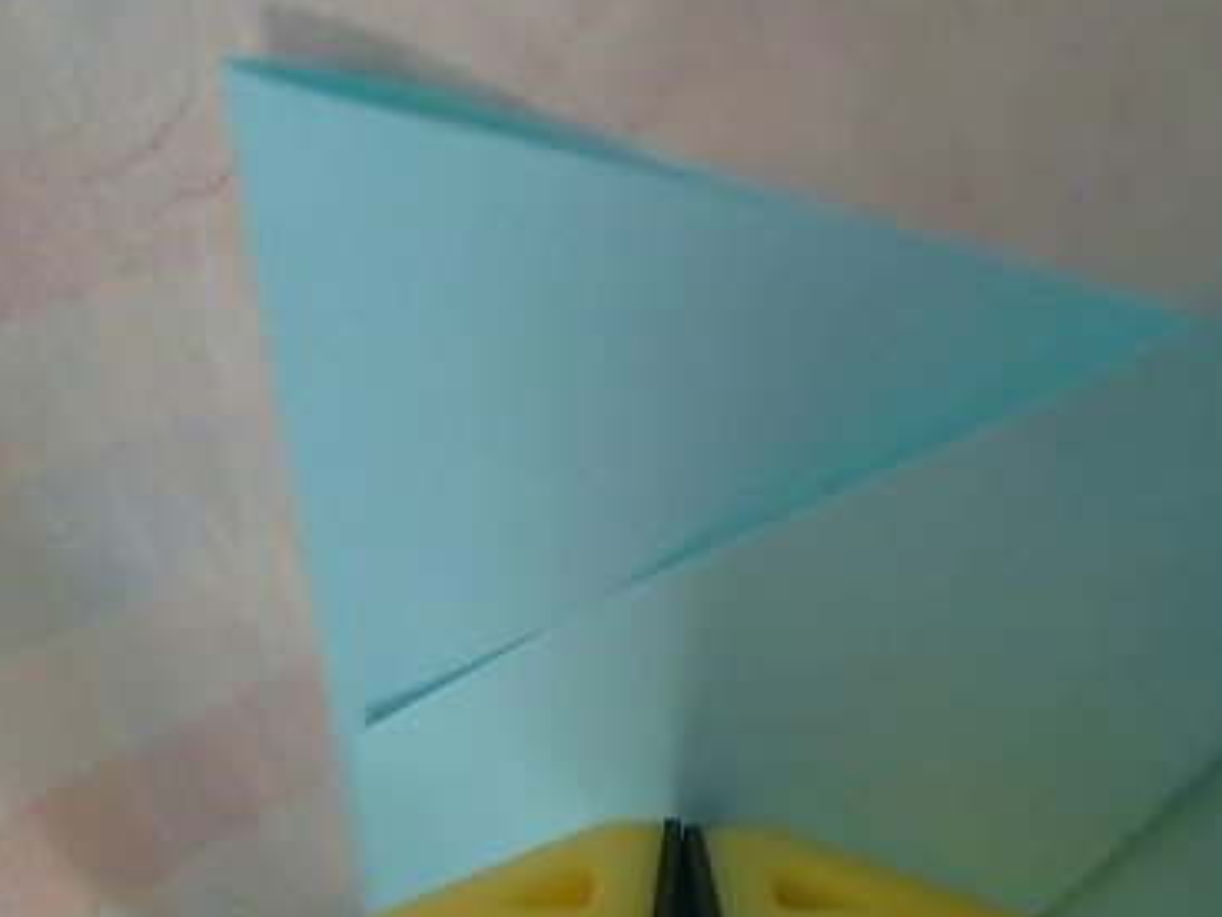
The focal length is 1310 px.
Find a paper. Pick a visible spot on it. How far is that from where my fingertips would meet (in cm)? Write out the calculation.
Where the fingertips would meet: at (689, 886), depth ≈ 9.3 cm
Paper: at (954, 672), depth ≈ 7.1 cm
Ahead = object depth − fingertip depth = 7.1 − 9.3 = -2.2 cm
Right of the fingertips ≈ 1.4 cm
Down from the fingertips ≈ -2.0 cm
Distance = √(ahead² + right² + down²) = √((-2.2)² + 1.4² + (-2.0)²) = 3.3 cm
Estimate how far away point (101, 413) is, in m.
0.148
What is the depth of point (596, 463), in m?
0.086
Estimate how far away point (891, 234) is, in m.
0.065
